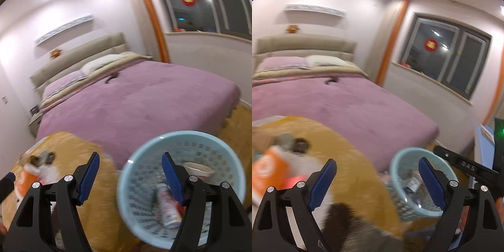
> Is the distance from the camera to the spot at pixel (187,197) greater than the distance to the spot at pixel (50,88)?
no
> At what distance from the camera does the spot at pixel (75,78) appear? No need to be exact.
about 5 feet
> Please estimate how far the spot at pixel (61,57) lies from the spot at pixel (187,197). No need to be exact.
about 8 feet
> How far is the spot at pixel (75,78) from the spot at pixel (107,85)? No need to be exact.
about 2 feet
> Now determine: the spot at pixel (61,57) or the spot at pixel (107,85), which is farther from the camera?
the spot at pixel (61,57)
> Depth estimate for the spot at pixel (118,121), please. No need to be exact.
about 2 feet
